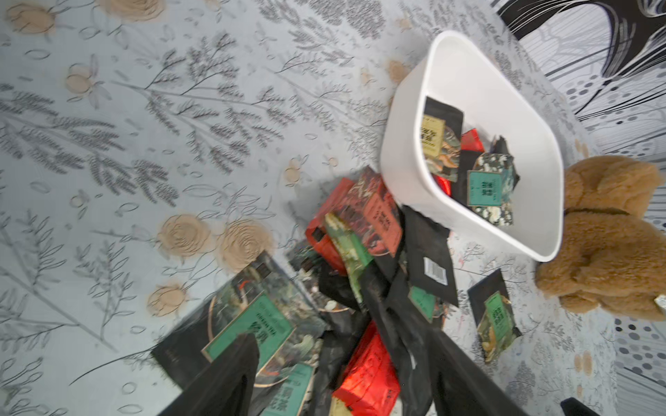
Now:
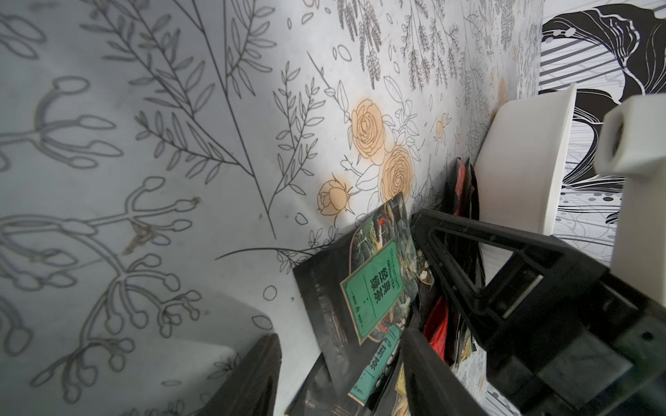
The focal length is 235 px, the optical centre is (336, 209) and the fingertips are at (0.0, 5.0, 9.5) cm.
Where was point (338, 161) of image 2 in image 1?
[159, 274]
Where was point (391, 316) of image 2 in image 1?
[281, 359]
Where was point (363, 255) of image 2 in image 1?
[225, 319]
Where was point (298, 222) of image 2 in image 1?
[136, 332]
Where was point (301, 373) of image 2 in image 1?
out of view
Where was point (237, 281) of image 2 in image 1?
[94, 391]
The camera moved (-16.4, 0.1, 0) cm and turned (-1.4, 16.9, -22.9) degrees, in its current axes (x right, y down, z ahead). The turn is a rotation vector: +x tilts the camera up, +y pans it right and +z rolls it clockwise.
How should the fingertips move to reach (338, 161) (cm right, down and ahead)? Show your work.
Same point in image 1: (159, 274)
Lens distortion: small
Corrected for the turn = (159, 274) rotated by (1.4, -16.9, 22.9) degrees = (-1, 173)
Shift in x = -1 - 338 = -339 px
Pixels from centre = -1 - 336 = -337 px
Depth = (focal length × move right - pixels from centre × move ahead) / shift = (235 × (-16.4) - (-337) × 0) / (-339) = (-3854 - 0) / (-339) = -3854 / (-339) = 11.4 cm
Right of the camera = (x - centre x) × depth / focal length = (338 - 336) × 11.4 / 235 = 0.1 cm
Down from the camera = (y - centre y) × depth / focal length = (161 - 209) × 11.4 / 235 = -2.3 cm
Offset = (right, down, depth) - fingertips = (0.1, -2.3, 11.4) - (0.0, 5.0, 9.5) = (0.1, -7.3, 1.9) cm
Between the fingers? no
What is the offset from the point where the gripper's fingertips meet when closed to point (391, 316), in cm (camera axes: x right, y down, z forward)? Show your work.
Same point in image 1: (281, 359)
Lens distortion: small
Corrected for the turn = (281, 359) rotated by (1.4, -16.9, 22.9) degrees = (138, 322)
Shift in x = 138 - 391 = -253 px
Pixels from centre = 138 - 336 = -198 px
Depth = (focal length × move right - pixels from centre × move ahead) / shift = (235 × (-16.4) - (-198) × 0) / (-253) = (-3854 - 0) / (-253) = -3854 / (-253) = 15.2 cm
Right of the camera ≈ 3.5 cm
Down from the camera ≈ 6.5 cm
Offset = (right, down, depth) - fingertips = (3.5, 6.5, 15.2) - (0.0, 5.0, 9.5) = (3.5, 1.5, 5.7) cm
Between the fingers? no
